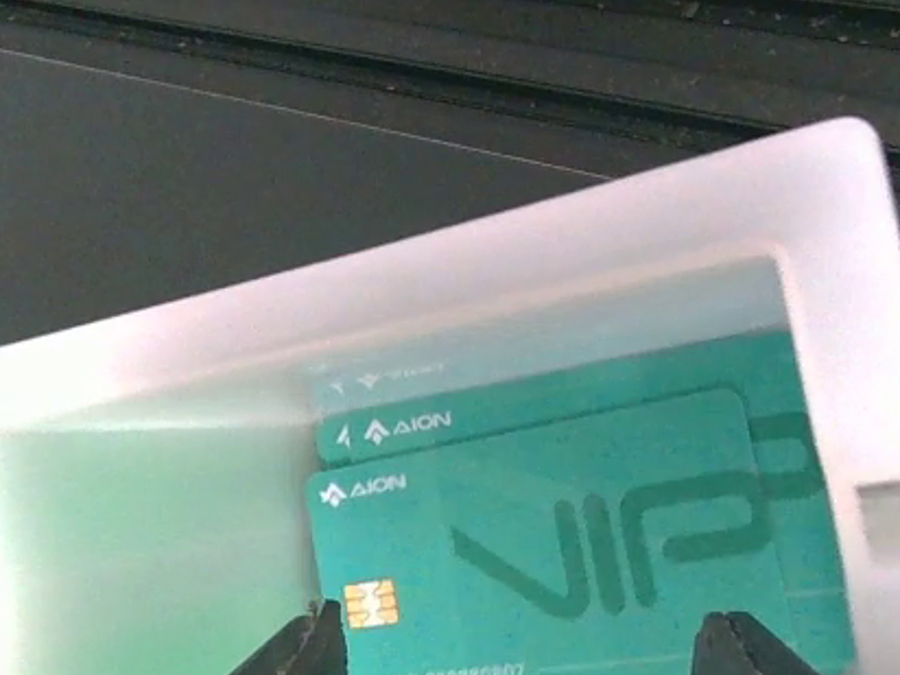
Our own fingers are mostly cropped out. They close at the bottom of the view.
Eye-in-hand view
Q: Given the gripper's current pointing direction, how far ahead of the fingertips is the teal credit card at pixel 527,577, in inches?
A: The along-axis distance from the fingertips to the teal credit card at pixel 527,577 works out to 1.9in.
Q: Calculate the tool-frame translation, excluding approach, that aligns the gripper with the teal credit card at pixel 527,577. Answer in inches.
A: The in-plane displacement from the gripper axis to the teal credit card at pixel 527,577 amounts to 0.1in to the right and 1.2in down.
